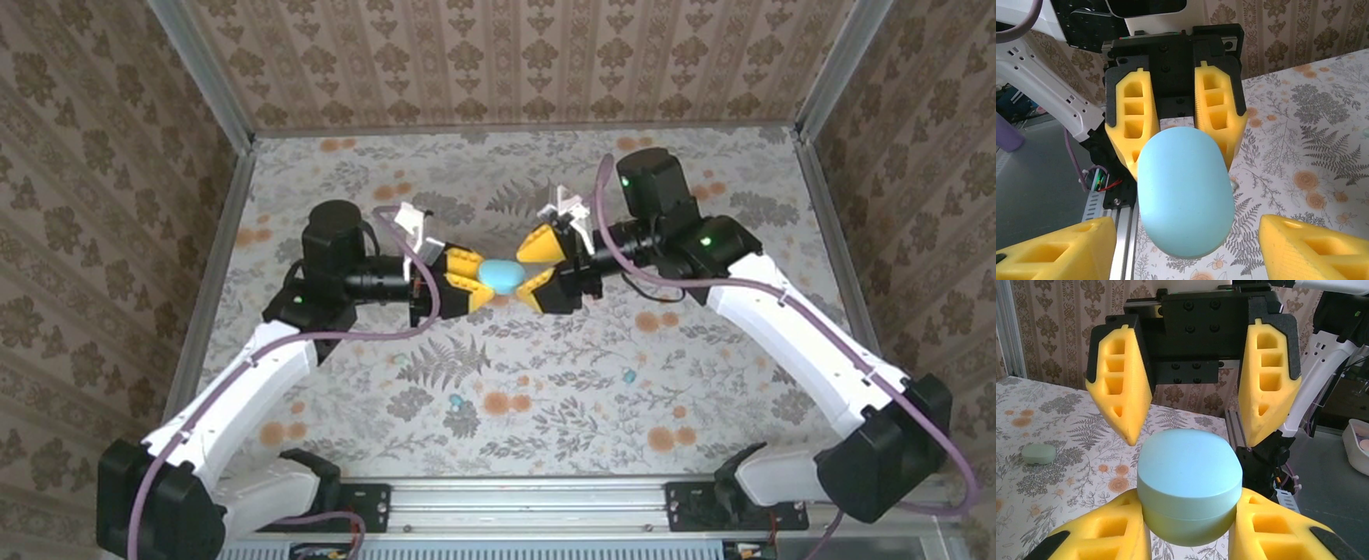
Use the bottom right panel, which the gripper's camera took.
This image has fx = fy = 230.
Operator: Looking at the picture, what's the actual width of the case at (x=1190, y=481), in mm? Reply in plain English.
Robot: Around 35 millimetres, I'd say.
